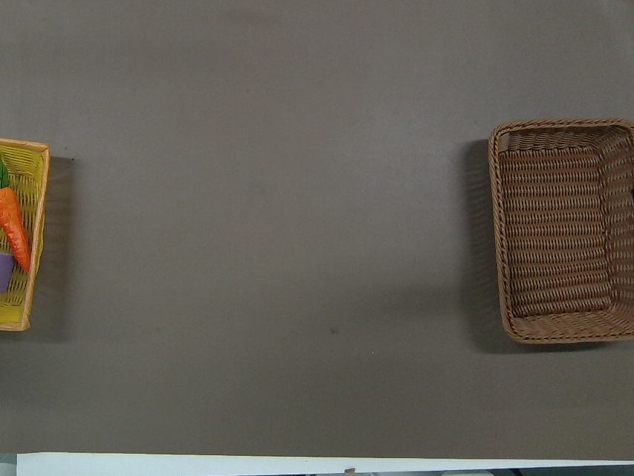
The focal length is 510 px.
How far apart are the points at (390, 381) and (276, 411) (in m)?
0.194
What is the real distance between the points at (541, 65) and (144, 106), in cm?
68.7
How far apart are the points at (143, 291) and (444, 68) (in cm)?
63.7
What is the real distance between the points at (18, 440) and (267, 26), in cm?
79.7
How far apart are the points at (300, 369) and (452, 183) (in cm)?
40.1
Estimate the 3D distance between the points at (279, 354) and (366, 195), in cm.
30.0
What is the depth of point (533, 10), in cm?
88.3
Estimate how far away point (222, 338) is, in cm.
83.7
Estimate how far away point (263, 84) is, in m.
0.876
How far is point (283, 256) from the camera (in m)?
0.847
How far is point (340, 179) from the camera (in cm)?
85.6
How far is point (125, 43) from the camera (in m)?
0.880
